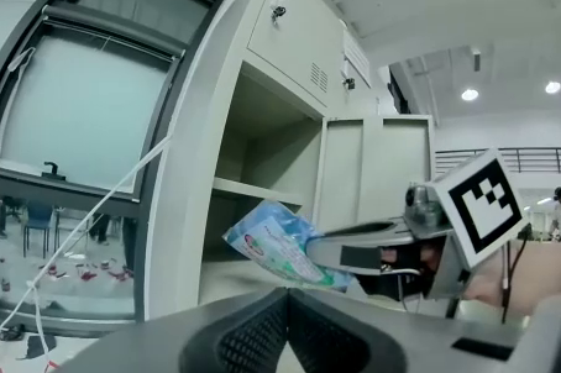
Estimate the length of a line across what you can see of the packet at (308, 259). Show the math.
Actual size ≈ 13.6 cm
Edge pixels: (243, 216), (347, 285)
Apparent size = √((347 - 243)² + (285 - 216)²) = 125 px
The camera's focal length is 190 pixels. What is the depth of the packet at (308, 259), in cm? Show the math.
Depth = focal length · actual size / apparent size = 190 · 13.6 / 125 = 20.7 cm
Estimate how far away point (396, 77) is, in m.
3.863
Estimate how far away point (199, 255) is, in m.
0.247
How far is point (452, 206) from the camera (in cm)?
10.3
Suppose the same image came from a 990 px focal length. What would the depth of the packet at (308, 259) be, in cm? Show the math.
Depth = focal length · actual size / apparent size = 990 · 13.6 / 125 = 107.7 cm
